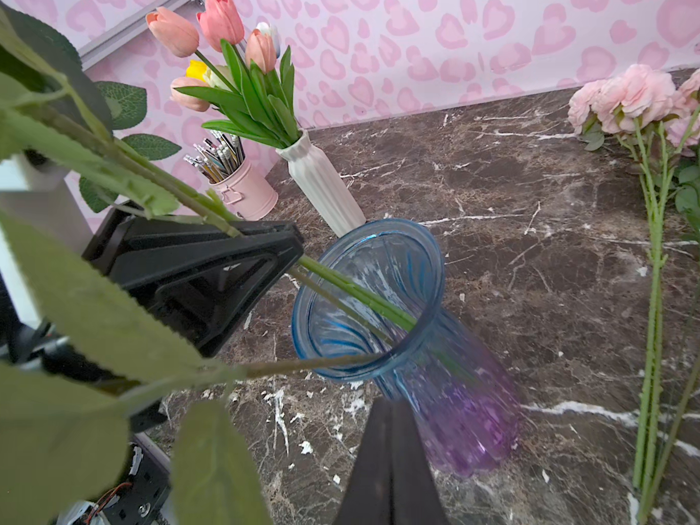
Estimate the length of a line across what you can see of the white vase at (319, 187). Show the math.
Physical size: about 5.9 cm
Edge pixels: (306, 196), (338, 174)
Size in the image = sqrt((338 - 306)^2 + (196 - 174)^2) = 39 px
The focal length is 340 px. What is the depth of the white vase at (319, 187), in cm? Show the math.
Depth = focal length * physical size / size in the image = 340 * 5.9 / 39 = 51.4 cm
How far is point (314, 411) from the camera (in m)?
0.417
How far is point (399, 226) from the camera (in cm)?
22.9
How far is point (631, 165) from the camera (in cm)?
44.2
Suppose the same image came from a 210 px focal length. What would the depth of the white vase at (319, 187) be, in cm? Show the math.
Depth = focal length * physical size / size in the image = 210 * 5.9 / 39 = 31.8 cm
